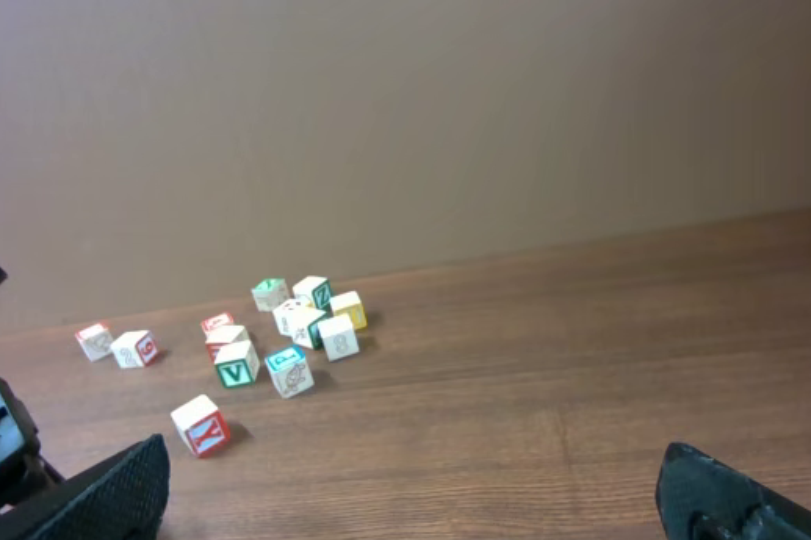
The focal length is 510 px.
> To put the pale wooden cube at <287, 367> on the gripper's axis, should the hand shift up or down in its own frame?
Go down.
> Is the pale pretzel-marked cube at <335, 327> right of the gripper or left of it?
That's left.
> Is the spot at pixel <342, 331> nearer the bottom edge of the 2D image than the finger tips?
No.
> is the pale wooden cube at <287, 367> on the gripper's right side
No
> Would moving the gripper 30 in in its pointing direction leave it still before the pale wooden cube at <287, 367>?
No
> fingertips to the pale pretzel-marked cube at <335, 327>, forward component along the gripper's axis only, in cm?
Still 34.3 cm.
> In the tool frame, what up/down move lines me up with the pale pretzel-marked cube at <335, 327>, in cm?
Go 16.7 cm down.
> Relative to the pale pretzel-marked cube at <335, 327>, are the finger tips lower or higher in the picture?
The finger tips are lower in the picture.
